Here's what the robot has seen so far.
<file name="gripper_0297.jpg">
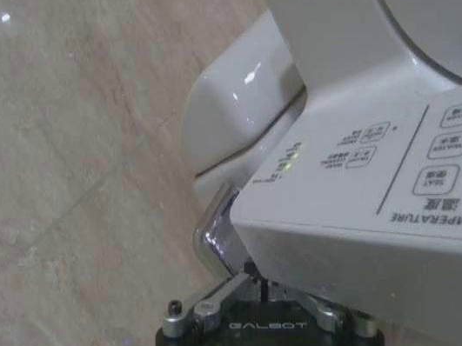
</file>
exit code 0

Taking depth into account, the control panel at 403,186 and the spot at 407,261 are two centimetres apart.
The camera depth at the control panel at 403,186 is ten centimetres.
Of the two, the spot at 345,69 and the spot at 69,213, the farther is the spot at 69,213.
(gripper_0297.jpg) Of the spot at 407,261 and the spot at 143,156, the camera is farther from the spot at 143,156.
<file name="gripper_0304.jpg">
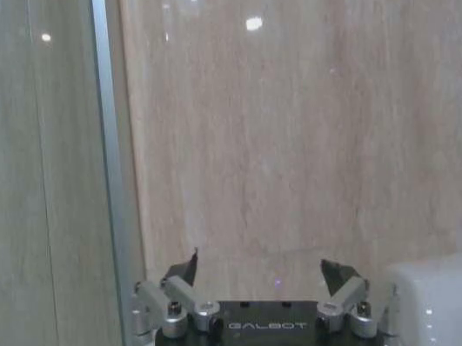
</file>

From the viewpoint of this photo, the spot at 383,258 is forty-two centimetres away.
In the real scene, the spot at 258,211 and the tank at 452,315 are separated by twenty-four centimetres, point to point.
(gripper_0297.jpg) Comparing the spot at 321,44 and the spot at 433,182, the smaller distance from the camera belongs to the spot at 433,182.
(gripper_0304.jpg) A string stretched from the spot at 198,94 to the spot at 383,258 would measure thirty-four centimetres.
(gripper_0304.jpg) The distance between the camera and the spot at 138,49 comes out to forty-six centimetres.
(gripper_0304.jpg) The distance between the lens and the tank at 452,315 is twenty-eight centimetres.
